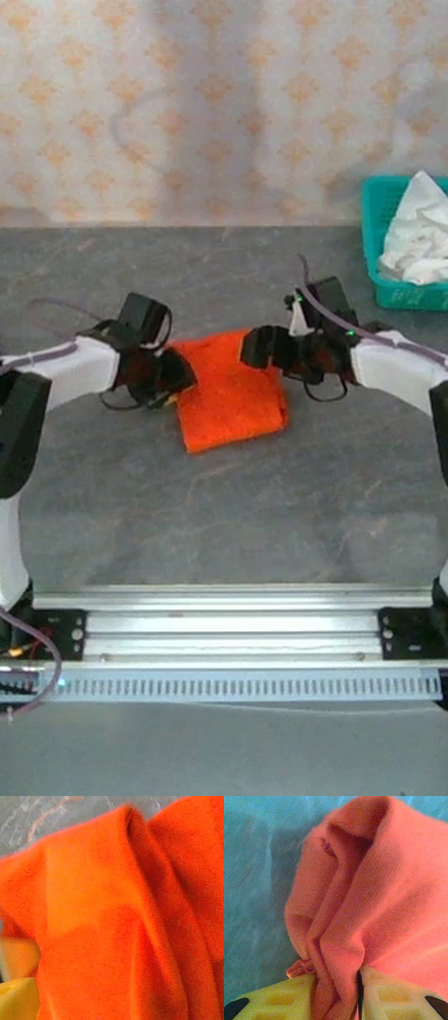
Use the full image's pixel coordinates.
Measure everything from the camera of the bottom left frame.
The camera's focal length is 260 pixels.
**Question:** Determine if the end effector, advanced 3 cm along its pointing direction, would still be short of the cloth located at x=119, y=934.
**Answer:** yes

